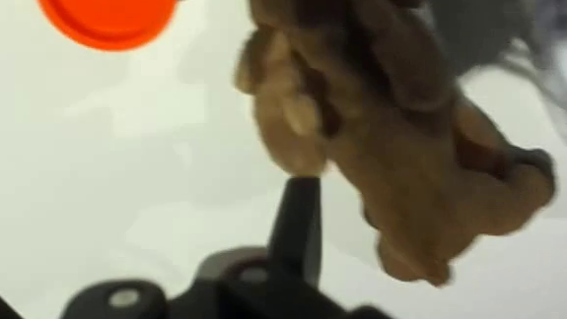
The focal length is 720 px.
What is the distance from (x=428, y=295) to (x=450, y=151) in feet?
0.56

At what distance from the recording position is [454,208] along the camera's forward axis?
30.0 cm

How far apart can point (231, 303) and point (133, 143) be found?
280mm

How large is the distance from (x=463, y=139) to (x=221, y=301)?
25.0 centimetres

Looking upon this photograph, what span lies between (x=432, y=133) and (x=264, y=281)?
20.1cm

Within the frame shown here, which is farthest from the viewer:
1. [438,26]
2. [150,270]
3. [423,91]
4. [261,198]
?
[150,270]

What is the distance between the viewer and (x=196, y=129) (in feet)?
1.24

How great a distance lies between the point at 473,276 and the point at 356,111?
0.642 feet

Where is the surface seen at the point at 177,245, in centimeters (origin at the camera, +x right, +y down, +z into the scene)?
(-5.9, 4.8, 42.7)

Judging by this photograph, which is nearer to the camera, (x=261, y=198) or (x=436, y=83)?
(x=436, y=83)

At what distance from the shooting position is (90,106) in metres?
0.37

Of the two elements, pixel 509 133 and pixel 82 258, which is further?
pixel 82 258

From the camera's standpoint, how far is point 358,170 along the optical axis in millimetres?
310

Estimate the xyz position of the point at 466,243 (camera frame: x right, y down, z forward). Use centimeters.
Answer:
(7.9, 3.6, 30.5)

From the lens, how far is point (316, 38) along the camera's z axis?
10.94 inches

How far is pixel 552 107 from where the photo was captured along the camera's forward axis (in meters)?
0.30

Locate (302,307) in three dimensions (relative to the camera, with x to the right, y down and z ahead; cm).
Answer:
(0.3, 2.1, 10.7)

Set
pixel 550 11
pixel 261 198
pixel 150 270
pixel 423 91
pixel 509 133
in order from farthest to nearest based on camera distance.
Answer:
pixel 150 270
pixel 261 198
pixel 509 133
pixel 550 11
pixel 423 91

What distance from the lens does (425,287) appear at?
0.45 m

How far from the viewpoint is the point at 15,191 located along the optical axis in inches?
15.83

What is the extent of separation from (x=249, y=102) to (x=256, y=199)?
6.4 centimetres

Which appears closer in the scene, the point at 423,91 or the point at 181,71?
the point at 423,91

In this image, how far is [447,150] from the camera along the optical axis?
0.31 metres
